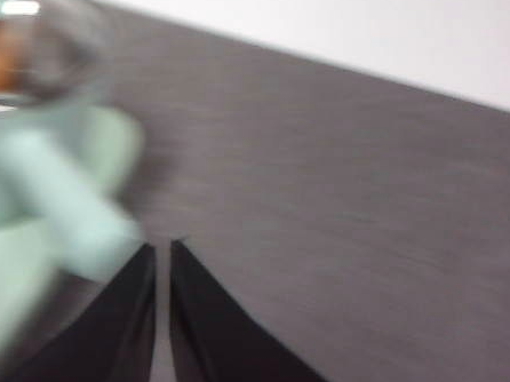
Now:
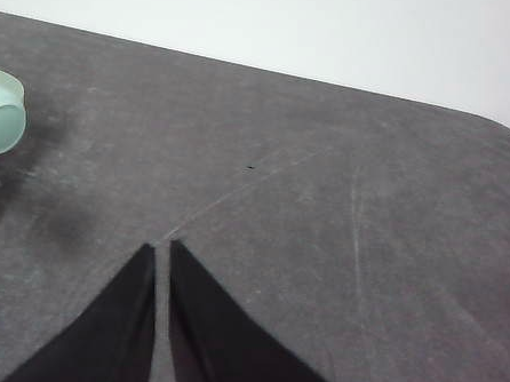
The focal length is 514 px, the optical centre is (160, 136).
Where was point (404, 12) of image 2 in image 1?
out of view
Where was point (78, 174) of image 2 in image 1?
[180, 225]
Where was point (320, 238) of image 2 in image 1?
[440, 327]
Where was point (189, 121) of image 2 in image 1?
[300, 155]
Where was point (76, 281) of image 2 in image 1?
hidden
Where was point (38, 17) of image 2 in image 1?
[149, 14]
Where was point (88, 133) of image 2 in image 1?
[193, 169]
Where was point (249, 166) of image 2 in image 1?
[365, 220]
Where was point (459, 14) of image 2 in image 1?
out of view
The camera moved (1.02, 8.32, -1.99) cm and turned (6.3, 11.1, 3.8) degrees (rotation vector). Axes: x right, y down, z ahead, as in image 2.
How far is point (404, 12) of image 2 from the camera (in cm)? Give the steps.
Match in image 1: out of view, so can't triangulate
Depth ≈ 67.8 cm
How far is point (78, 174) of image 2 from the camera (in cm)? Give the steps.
Match in image 1: (180, 225)
Lens distortion: small
Without the rotation = (180, 225) rotated by (-6.3, -11.1, -3.8) degrees = (87, 288)
Shift in y = 288 - 174 = 114 px
Pixels from centre = 288 - 136 = 152 px
Depth = (focal length × move down - pixels from centre × move ahead) / shift = (514 × 8.32 - 152 × (-1.99)) / 114 = (4276.48 - (-302.48)) / 114 = 4578.96 / 114 = 40.2 cm
